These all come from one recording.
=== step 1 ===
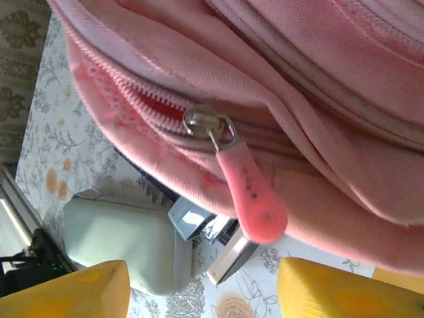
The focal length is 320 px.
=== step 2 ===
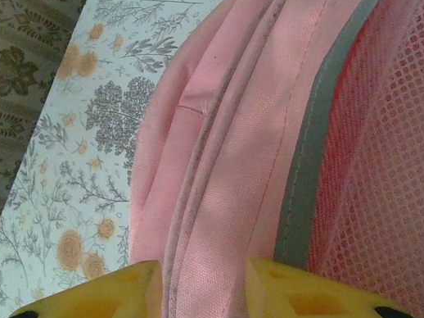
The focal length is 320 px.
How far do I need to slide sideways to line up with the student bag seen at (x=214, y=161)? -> 0.2 inches to the right, more or less.
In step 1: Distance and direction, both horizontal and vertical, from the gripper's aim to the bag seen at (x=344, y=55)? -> The move is 1.8 inches to the right and 2.2 inches up.
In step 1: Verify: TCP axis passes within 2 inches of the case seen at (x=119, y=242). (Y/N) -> N
